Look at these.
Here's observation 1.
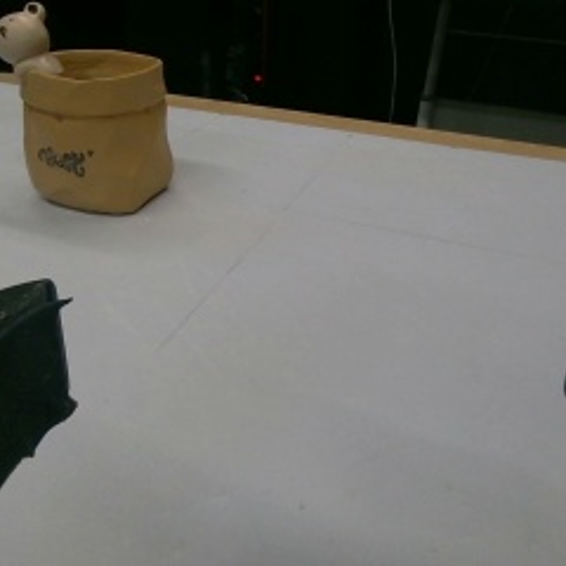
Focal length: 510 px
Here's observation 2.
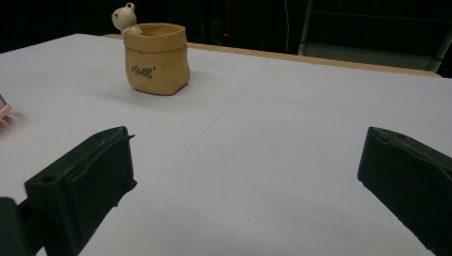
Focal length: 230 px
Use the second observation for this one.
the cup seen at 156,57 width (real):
8 centimeters.
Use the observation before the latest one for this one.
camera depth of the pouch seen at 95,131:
27 centimeters.
